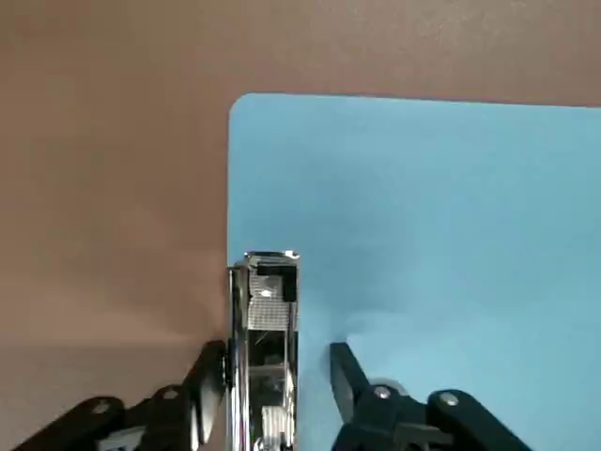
Prompt: the camera and point (187,85) less than 300 millimetres apart?
Response: yes

Prompt: 320 millimetres — is point (344,43) closer than that to the camera?
Response: yes

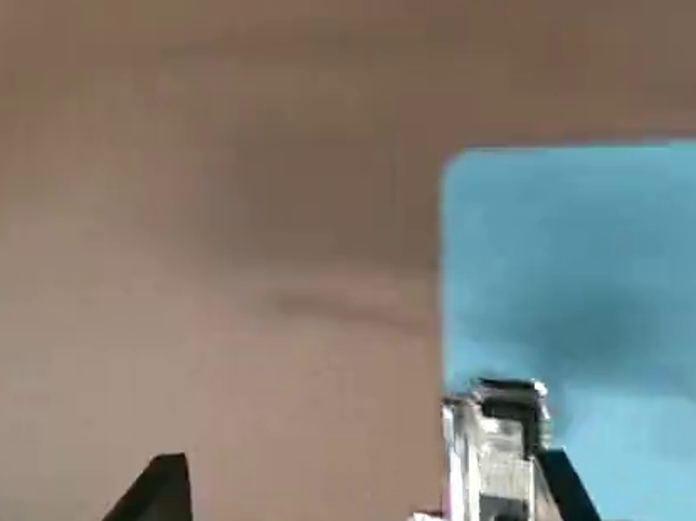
Prompt: the camera and point (258,110) less than 400 millimetres apart?
Response: yes

Prompt: 530 millimetres — is point (4,209) closer than that to the camera?
Response: yes

